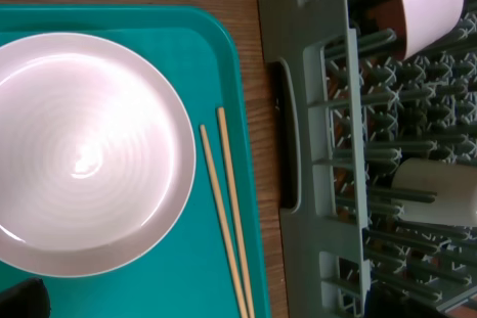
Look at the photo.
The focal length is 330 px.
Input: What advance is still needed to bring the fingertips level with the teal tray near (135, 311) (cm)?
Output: 14.5
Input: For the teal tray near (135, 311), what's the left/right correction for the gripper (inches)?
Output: left: 2.5
